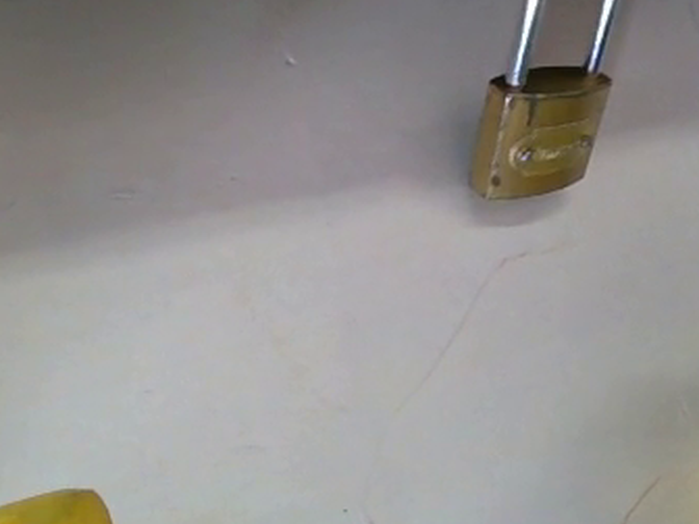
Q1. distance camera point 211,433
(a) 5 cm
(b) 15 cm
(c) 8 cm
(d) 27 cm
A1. (b) 15 cm

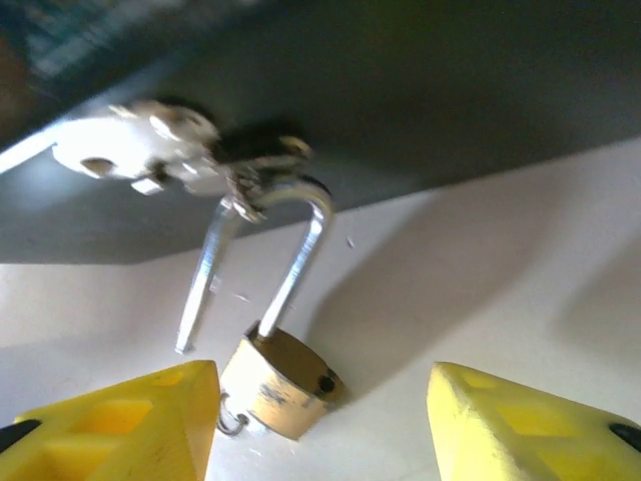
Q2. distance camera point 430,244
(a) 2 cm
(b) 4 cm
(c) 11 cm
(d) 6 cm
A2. (c) 11 cm

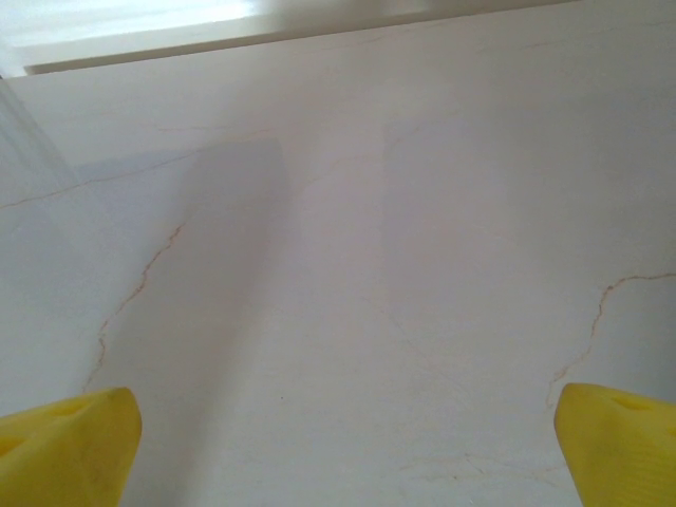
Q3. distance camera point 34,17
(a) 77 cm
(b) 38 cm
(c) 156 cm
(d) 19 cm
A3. (b) 38 cm

